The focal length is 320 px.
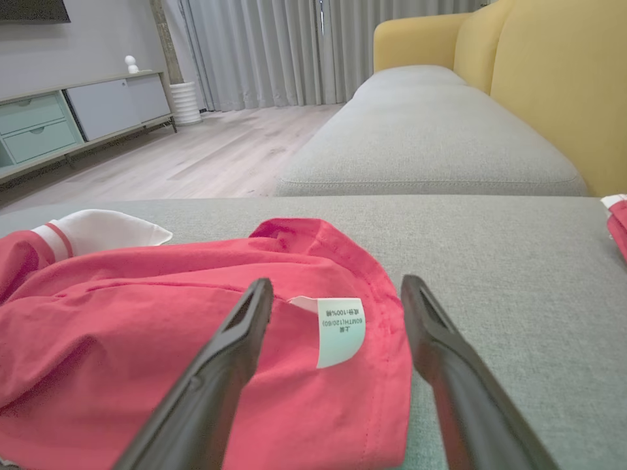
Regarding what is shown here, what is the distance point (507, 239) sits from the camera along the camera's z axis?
264mm

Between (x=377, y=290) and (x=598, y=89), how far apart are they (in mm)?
617

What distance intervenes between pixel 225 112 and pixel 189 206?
366.4 cm

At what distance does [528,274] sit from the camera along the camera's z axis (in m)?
0.221

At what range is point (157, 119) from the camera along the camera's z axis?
108.78 inches

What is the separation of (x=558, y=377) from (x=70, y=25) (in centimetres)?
326.3

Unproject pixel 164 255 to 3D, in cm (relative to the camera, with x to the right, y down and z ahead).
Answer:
(-9.7, 1.4, 21.5)

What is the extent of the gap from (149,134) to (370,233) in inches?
127.54

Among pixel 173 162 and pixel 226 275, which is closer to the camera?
pixel 226 275

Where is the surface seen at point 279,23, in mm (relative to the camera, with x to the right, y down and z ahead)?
(-327, -2082, 3332)

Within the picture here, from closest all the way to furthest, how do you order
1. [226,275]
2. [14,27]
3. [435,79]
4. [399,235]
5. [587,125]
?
1. [226,275]
2. [399,235]
3. [587,125]
4. [435,79]
5. [14,27]

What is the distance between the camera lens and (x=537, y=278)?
217 millimetres

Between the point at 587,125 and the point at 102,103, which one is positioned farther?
the point at 102,103

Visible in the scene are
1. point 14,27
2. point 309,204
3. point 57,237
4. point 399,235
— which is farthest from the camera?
point 14,27

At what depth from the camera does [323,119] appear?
9.191 ft

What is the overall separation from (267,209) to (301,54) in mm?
3526

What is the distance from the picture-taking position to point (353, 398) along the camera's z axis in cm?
14.3

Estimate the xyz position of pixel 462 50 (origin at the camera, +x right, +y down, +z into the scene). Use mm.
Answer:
(891, -1106, 1941)

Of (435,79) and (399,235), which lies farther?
(435,79)

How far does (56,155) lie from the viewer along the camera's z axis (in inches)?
77.56

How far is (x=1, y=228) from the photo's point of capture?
43.9 centimetres

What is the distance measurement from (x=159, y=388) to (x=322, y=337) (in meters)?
0.084

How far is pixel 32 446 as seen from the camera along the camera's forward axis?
14.5 centimetres
